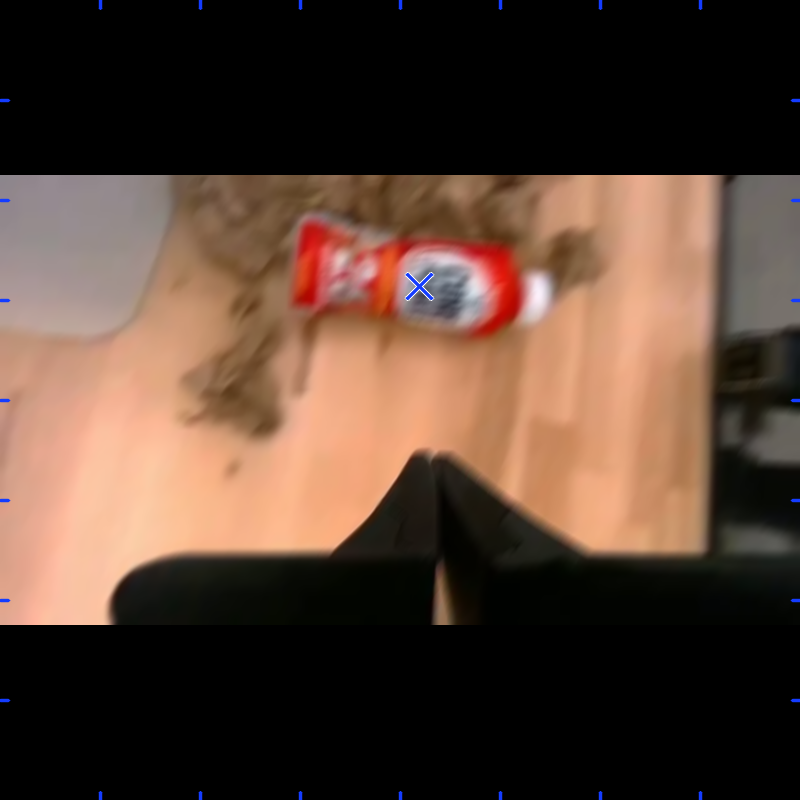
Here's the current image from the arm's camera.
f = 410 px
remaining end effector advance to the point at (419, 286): 186 millimetres
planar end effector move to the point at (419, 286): left: 0 millimetres; up: 36 millimetres
